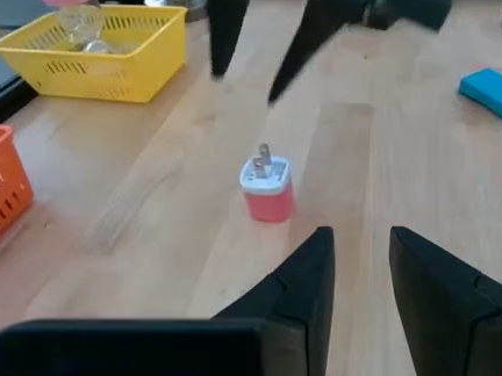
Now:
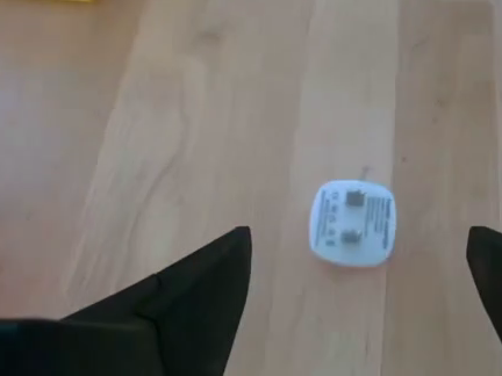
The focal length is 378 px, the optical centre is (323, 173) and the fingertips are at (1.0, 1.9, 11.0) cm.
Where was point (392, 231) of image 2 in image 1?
[284, 175]
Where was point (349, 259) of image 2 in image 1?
[258, 184]
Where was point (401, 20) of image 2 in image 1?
[321, 111]
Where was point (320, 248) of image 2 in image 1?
[244, 182]
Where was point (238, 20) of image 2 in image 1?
[228, 111]
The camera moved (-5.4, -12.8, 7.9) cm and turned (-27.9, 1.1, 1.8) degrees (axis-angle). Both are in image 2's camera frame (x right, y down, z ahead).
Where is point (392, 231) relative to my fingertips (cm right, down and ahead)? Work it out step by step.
In image 1: (284, 175)
Lens distortion: small
With the camera's turn undone = (284, 175) rotated by (27.9, -1.1, -1.8) degrees = (268, -23)
Disparity in y = -23 − 231 = -254 px
Pixels from centre = -23 − 173 = -196 px
Depth = (focal length × move down − pixels from centre × move ahead) ÷ disparity = (378 × (-12.8) − (-196) × 7.9) ÷ (-254) = (-4838.4 − (-1548.4)) ÷ (-254) = -3290 ÷ (-254) = 13.0 cm
Right of the camera = (x − centre x) × depth ÷ focal length = (392 − 323) × 13.0 ÷ 378 = 2.4 cm
Down from the camera = (y − centre y) × depth ÷ focal length = (231 − 173) × 13.0 ÷ 378 = 2.0 cm
From the fingertips = (right, down, depth) − fingertips = (2.4, 2.0, 13.0) − (1.0, 1.9, 11.0) = (1.4, 0.1, 2.0) cm
If I closed now, would that point be between the fingertips? no
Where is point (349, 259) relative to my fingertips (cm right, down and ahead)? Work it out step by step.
In image 1: (258, 184)
Lens distortion: small
With the camera's turn undone = (258, 184) rotated by (27.9, -1.1, -1.8) degrees = (240, -11)
Disparity in y = -11 − 259 = -270 px
Pixels from centre = -11 − 173 = -184 px
Depth = (focal length × move down − pixels from centre × move ahead) ÷ disparity = (378 × (-12.8) − (-184) × 7.9) ÷ (-270) = (-4838.4 − (-1453.6)) ÷ (-270) = -3384.8 ÷ (-270) = 12.5 cm
Right of the camera = (x − centre x) × depth ÷ focal length = (349 − 323) × 12.5 ÷ 378 = 0.9 cm
Down from the camera = (y − centre y) × depth ÷ focal length = (259 − 173) × 12.5 ÷ 378 = 2.8 cm
From the fingertips = (right, down, depth) − fingertips = (0.9, 2.8, 12.5) − (1.0, 1.9, 11.0) = (-0.1, 0.9, 1.5) cm
If I closed now, would that point be between the fingertips? maybe
